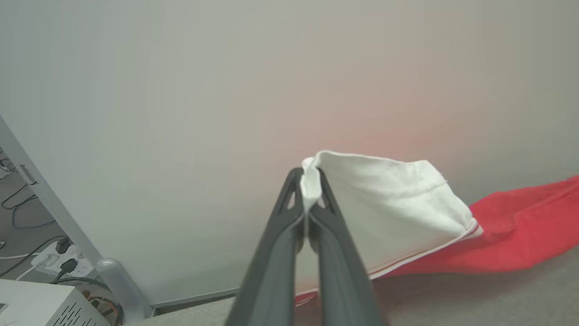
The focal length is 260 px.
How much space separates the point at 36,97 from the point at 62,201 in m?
0.154

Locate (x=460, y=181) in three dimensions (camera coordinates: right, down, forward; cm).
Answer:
(30.2, 3.3, 44.6)

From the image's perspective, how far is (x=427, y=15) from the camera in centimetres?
29.2

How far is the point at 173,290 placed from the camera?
50.1 cm

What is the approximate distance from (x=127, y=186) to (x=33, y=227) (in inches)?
32.69

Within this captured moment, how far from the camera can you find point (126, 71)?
282 millimetres

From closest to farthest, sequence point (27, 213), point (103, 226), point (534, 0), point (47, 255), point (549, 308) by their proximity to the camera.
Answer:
point (549, 308) → point (534, 0) → point (103, 226) → point (47, 255) → point (27, 213)

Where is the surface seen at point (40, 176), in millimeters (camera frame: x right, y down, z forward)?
(-327, 18, 334)

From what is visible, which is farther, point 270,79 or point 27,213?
point 27,213

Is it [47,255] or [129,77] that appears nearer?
[129,77]

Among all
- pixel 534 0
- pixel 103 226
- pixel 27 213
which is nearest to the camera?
pixel 534 0

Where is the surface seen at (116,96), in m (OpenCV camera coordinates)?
(-0.199, -0.077, 0.294)

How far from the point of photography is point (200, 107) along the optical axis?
31.5cm

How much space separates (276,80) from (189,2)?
0.390 feet

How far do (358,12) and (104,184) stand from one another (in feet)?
1.285

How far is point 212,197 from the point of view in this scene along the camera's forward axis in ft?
1.291

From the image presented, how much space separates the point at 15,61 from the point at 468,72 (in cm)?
53.8

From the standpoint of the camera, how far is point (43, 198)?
354 mm

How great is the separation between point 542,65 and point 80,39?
1.932 ft

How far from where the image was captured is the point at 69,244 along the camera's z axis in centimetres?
73.7

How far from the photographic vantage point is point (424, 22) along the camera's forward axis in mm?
295

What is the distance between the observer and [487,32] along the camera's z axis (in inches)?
12.26

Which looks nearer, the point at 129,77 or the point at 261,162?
the point at 129,77
